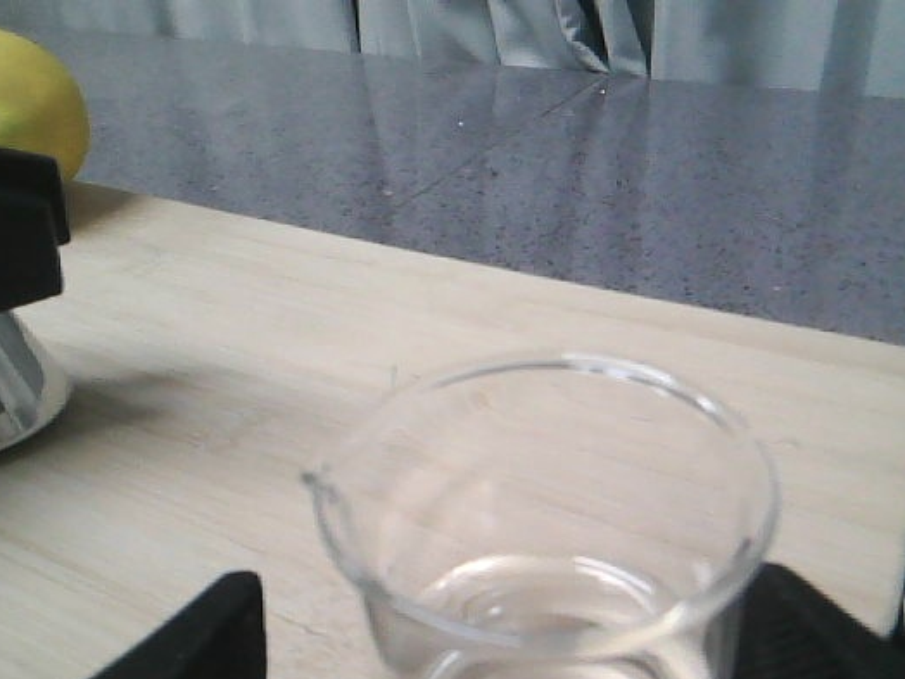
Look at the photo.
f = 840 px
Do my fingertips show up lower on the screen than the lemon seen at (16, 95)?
yes

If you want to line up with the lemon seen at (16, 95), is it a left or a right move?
left

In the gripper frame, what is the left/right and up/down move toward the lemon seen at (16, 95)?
16.3 centimeters left; 6.5 centimeters up

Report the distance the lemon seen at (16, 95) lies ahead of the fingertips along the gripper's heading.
20.5 centimeters

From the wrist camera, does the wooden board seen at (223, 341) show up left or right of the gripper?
left

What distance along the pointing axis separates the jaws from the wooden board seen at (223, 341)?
13.4 centimeters

